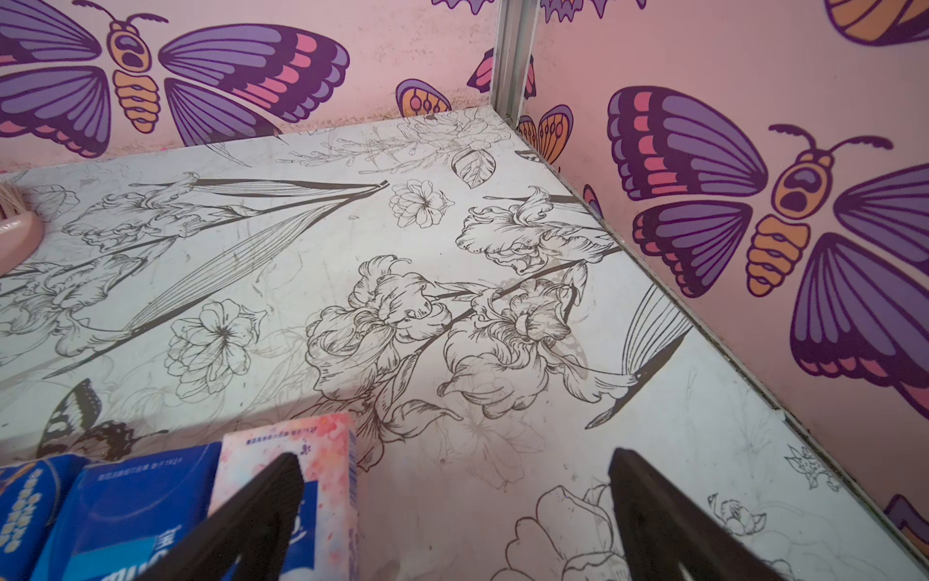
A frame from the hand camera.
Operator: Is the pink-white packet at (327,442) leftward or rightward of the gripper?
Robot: Left, I think.
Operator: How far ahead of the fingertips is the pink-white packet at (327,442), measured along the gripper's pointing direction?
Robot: 1.3 in more.
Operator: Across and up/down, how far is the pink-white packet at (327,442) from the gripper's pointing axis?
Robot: Go 2.2 in left and 1.2 in down.
